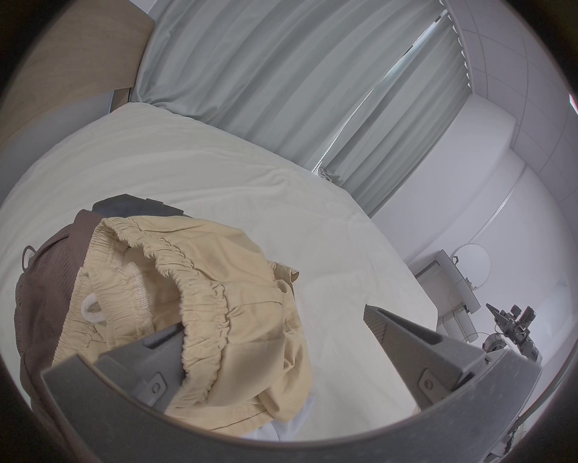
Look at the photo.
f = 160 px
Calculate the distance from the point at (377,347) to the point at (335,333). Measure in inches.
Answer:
It comes to 6.1 inches.
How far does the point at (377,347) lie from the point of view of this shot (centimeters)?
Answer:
30.5 centimeters or so.
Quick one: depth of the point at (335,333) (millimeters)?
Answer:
Close to 280 millimeters.
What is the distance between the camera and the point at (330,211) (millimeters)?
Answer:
Around 787 millimeters.
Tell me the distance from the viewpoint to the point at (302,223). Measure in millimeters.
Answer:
Roughly 518 millimeters.
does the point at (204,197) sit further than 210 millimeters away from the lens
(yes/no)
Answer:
yes
